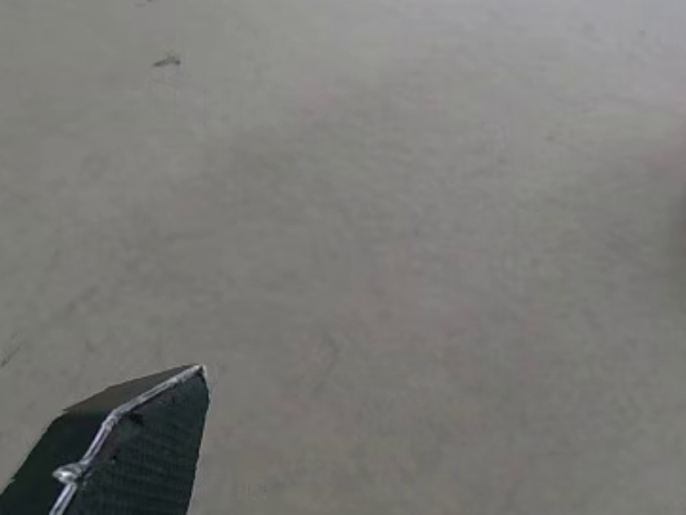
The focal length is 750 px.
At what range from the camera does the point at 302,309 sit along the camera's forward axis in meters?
0.188

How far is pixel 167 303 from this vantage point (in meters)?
0.192

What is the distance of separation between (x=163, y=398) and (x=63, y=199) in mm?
142

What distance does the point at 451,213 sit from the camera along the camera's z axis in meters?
0.205

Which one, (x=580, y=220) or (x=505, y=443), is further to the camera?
(x=580, y=220)

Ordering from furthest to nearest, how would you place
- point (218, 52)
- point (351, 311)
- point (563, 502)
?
point (218, 52) > point (351, 311) > point (563, 502)

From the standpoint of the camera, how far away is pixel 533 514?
0.498 ft

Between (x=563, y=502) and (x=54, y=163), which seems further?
(x=54, y=163)

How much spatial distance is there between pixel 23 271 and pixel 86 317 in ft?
0.078

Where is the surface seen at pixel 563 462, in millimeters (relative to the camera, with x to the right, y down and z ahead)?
(49, 45, 158)

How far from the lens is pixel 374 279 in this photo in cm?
19.3

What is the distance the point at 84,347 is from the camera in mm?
185

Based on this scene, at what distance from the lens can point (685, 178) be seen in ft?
0.686

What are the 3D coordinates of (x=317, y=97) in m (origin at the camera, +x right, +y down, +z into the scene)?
(-0.007, -0.049, 0.236)

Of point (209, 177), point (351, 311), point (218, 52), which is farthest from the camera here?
point (218, 52)

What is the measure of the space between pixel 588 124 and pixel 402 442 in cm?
11.9

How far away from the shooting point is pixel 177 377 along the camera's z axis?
3.74 inches

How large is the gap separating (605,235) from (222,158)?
11.1 centimetres

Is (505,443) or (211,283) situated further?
(211,283)

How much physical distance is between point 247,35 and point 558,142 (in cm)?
11.0

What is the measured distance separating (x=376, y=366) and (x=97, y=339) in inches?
2.68

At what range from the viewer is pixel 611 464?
0.157m

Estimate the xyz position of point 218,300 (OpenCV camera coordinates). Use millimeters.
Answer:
(-31, 11, 192)
